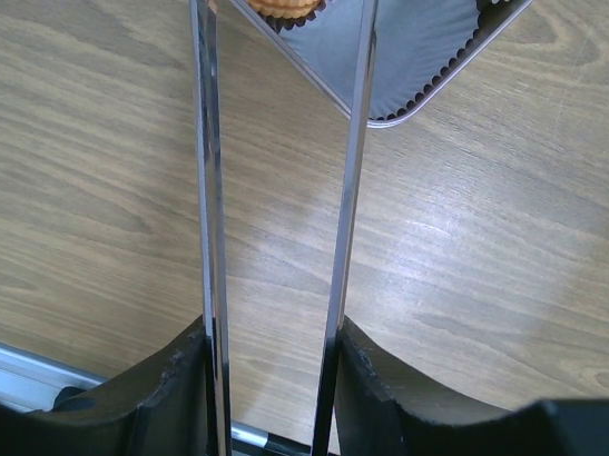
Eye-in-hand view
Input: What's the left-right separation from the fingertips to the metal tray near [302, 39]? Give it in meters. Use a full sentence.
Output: The lateral shift required before the jaws line up with the metal tray near [302, 39] is 0.014 meters right.
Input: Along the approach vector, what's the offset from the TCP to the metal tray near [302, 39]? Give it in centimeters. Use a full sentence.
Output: The gripper's remaining advance to be level with the metal tray near [302, 39] is 12.8 centimeters.
